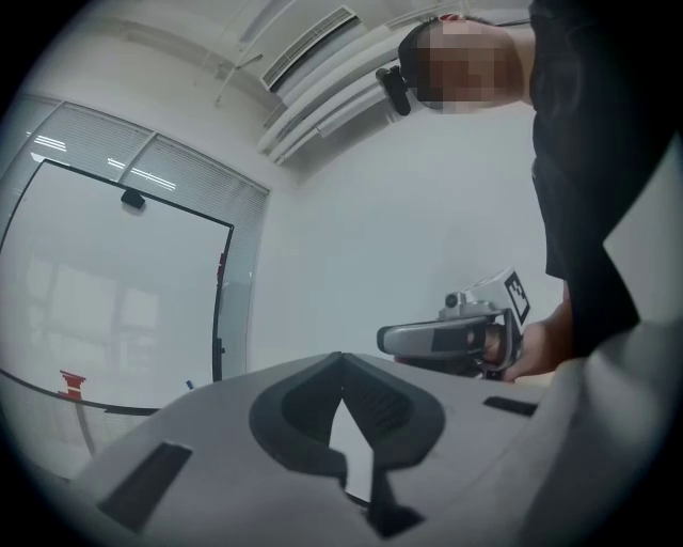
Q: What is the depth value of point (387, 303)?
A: About 30.9 inches.
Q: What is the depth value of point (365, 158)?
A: About 44.9 inches.
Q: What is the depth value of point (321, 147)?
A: About 62.0 inches.
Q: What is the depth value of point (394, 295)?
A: About 30.7 inches.
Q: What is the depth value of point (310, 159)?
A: About 64.4 inches.
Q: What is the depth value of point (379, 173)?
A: About 40.2 inches.
